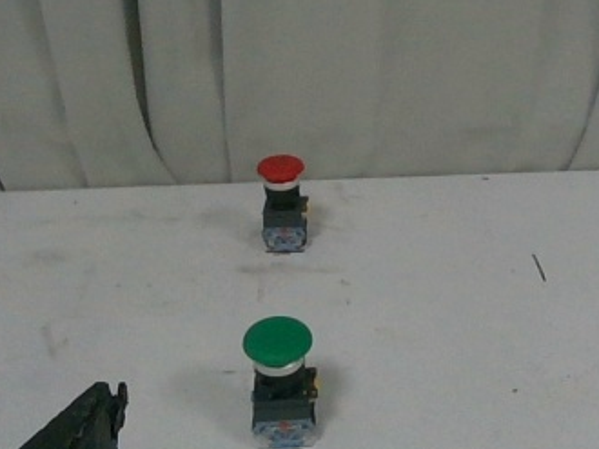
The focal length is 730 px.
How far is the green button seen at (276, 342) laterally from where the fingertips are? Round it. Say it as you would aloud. Left: four centimetres
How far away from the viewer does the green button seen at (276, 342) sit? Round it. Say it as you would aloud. Thirty-nine centimetres
